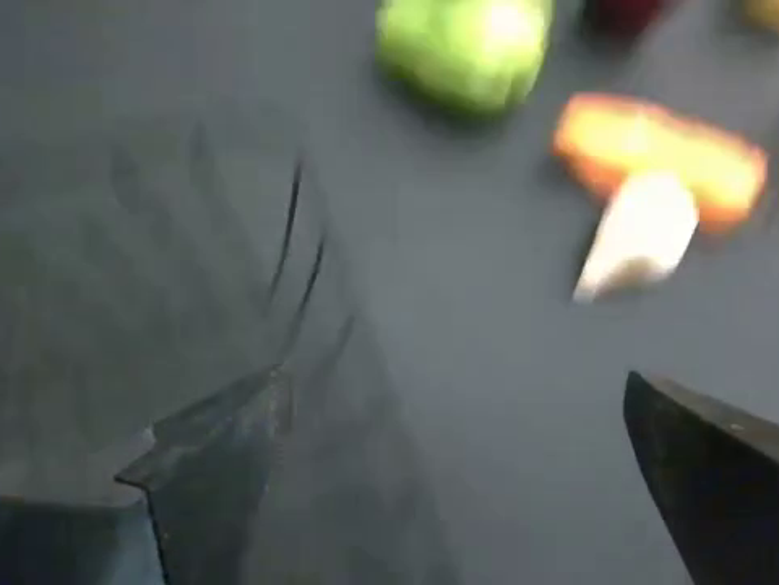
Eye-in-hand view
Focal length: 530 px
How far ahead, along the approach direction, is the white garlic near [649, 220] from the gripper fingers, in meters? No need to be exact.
0.20 meters.
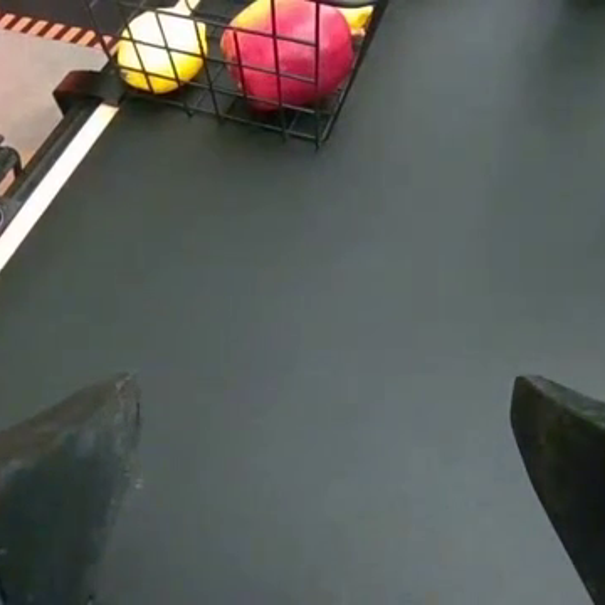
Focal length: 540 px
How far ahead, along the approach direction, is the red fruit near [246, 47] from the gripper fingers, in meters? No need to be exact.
0.30 meters.
